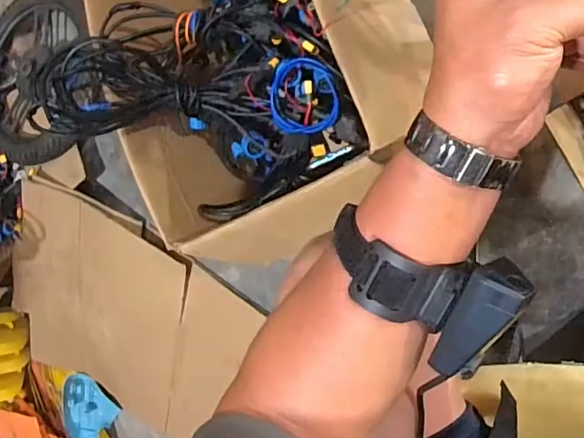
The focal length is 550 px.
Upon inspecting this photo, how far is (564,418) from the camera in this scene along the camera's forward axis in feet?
1.59

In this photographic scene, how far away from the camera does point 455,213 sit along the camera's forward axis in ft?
0.85

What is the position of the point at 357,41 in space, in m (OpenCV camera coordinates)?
(0.060, -0.174, 0.516)

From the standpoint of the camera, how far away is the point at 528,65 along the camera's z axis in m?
0.21

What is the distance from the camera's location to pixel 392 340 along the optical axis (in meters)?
0.29

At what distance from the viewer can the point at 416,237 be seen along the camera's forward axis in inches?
10.40

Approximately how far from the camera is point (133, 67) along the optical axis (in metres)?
0.67

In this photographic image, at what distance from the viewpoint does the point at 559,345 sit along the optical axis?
120.2 centimetres

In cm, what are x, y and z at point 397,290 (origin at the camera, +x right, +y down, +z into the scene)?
(5.3, 3.6, 27.2)

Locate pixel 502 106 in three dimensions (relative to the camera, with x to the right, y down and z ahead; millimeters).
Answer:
(91, -49, 221)

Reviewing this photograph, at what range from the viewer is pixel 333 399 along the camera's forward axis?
29.6 centimetres

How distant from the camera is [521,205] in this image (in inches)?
28.86
